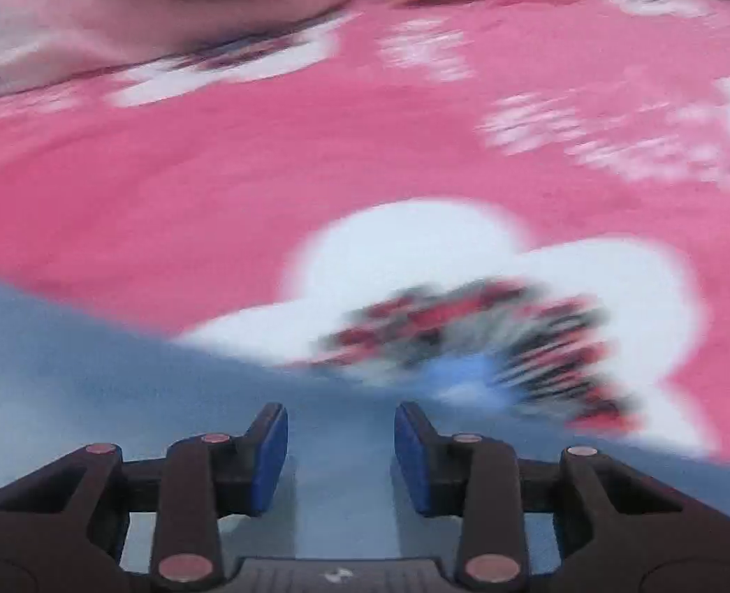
I want to know how far the spot at column 645, row 399 is from the camera. about 0.196 meters
between the spot at column 568, row 113 and the spot at column 697, row 242 which is further from camera the spot at column 568, row 113
What's the distance from my viewpoint to the spot at column 127, row 39? about 0.445 meters
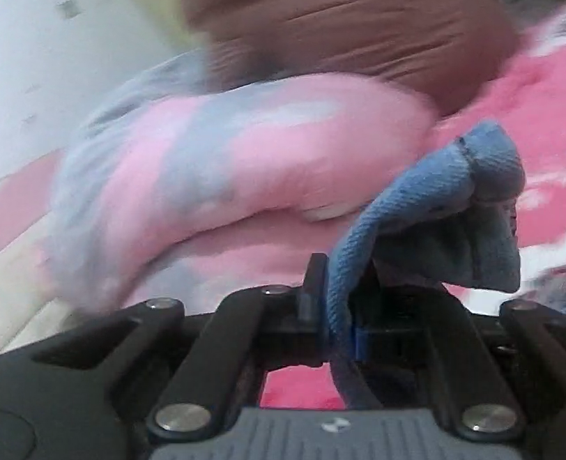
I want to know how far the spot at column 109, row 260 is from the camera. about 0.956 meters
between the spot at column 123, row 249 and the spot at column 3, row 215 which is further from camera the spot at column 3, row 215
What's the distance from my viewpoint to the spot at column 498, row 272? about 0.117 meters
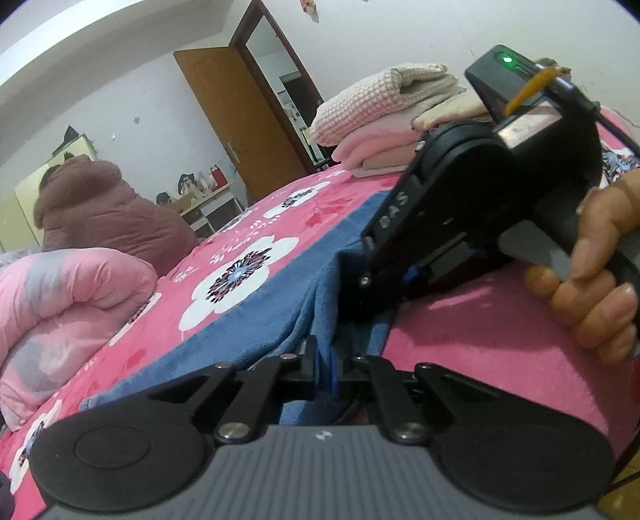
I want to know how far the spot at column 287, row 230 is from the camera. about 0.578 meters
between the spot at column 127, row 55 and the spot at column 367, row 289 which is further from camera the spot at column 127, row 55
What's the distance from my viewpoint to the spot at column 220, row 31? about 2.134 meters
